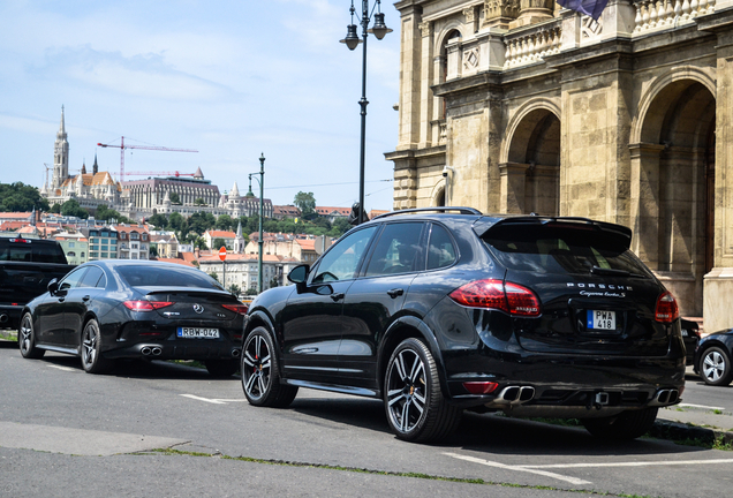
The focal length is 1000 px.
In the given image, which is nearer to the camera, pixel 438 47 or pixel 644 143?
pixel 644 143

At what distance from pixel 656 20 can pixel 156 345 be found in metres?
14.0

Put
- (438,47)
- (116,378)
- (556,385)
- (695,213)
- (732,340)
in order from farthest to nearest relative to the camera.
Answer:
(438,47) > (695,213) > (732,340) > (116,378) > (556,385)

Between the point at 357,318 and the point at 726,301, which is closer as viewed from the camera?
the point at 357,318

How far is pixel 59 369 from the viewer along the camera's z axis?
12617mm

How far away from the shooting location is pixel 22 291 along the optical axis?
17516mm

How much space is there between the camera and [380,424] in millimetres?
8188

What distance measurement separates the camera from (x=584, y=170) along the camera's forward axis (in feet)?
74.0

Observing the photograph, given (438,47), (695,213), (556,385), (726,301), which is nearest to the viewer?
(556,385)

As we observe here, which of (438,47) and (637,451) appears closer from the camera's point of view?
(637,451)

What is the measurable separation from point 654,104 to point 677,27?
72.0 inches

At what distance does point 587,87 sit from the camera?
22.5 meters

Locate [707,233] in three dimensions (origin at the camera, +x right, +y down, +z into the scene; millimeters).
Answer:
(7561, -345, 22125)

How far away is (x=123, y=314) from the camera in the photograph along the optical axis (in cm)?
1184

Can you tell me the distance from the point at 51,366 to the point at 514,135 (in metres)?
15.8

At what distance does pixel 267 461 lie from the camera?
19.6ft

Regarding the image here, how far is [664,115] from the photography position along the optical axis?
71.4 ft

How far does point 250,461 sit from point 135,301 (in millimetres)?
6315

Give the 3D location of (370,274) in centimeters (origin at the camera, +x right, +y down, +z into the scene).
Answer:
(3, 21, 807)

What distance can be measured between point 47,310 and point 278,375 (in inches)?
244

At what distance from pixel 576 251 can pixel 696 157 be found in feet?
52.7

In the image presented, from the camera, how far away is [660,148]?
21609 millimetres

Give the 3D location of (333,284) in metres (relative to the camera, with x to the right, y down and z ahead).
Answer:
(-0.28, 0.30, 8.47)
